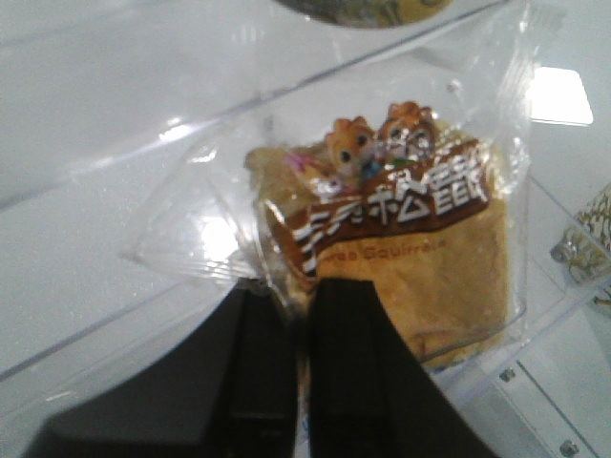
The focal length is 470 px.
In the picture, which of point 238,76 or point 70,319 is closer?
point 70,319

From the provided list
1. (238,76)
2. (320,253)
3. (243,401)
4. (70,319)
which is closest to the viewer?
(243,401)

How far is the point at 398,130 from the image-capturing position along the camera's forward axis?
15.8cm

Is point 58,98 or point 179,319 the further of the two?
point 58,98

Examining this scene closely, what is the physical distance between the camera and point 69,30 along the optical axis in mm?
361

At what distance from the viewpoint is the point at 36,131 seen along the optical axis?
313mm

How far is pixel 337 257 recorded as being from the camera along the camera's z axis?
0.413 ft

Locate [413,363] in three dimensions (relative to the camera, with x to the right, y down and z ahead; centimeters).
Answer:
(1.9, 2.8, 8.5)

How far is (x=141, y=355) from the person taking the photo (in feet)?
0.823

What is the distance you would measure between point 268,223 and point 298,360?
40 mm

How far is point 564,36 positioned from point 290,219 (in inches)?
16.94

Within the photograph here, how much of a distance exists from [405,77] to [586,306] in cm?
20.9

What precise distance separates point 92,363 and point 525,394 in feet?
0.787

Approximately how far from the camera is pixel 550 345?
0.941 ft

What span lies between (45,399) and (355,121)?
0.673 ft

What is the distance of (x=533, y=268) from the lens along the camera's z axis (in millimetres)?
312

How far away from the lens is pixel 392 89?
367 mm

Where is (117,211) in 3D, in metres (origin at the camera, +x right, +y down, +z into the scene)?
(-0.116, 0.002, 0.290)

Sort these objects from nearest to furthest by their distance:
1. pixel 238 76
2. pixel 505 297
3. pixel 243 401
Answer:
pixel 243 401
pixel 505 297
pixel 238 76

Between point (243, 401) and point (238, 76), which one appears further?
point (238, 76)

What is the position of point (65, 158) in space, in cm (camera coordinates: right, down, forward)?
(-15.6, -3.2, 30.5)

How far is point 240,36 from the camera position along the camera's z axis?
378 millimetres

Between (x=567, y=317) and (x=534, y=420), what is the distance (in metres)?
0.071
